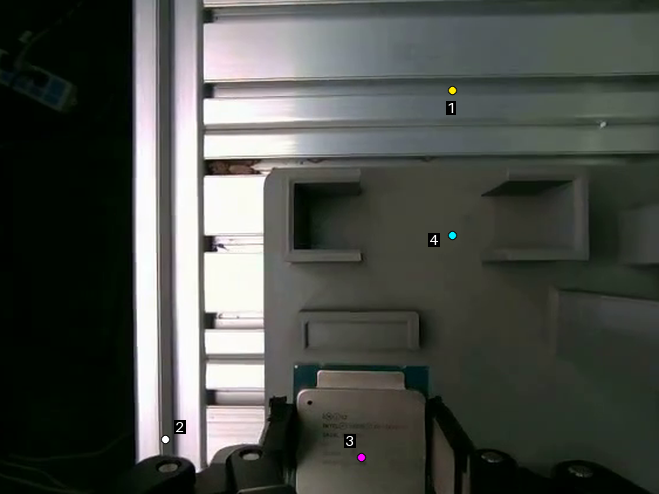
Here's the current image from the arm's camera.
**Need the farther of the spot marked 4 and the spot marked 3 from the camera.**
Farther: the spot marked 4

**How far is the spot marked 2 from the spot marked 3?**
Straight line: 0.134 m.

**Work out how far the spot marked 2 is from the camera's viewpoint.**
0.238 m, roughly.

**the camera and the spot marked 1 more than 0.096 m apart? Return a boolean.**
true

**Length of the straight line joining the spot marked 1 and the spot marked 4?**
roughly 0.075 m

